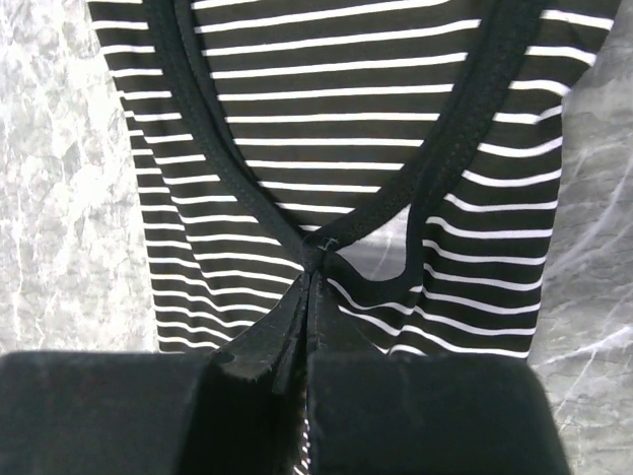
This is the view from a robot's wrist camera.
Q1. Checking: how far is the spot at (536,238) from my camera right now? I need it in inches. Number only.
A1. 5.3

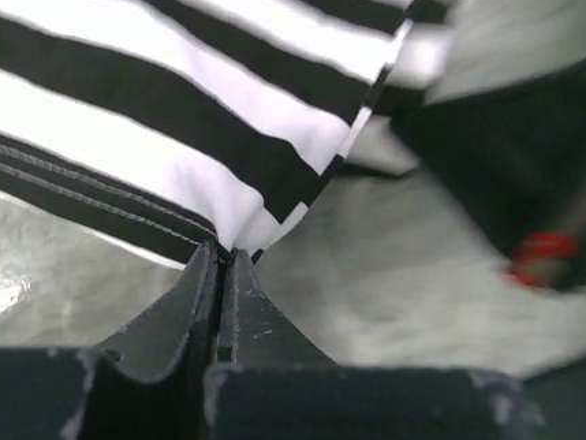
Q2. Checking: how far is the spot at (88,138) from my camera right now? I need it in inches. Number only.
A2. 7.7

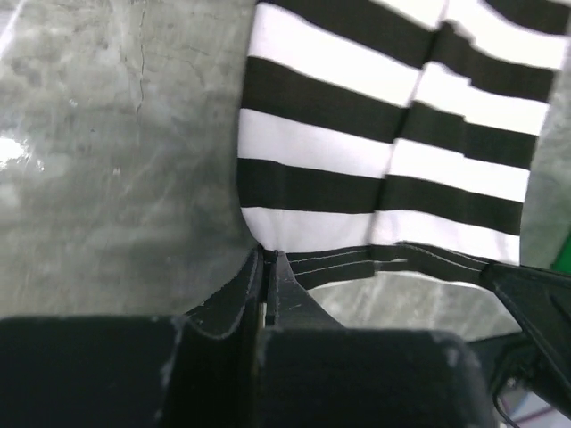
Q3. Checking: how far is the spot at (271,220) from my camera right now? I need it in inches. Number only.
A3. 6.3

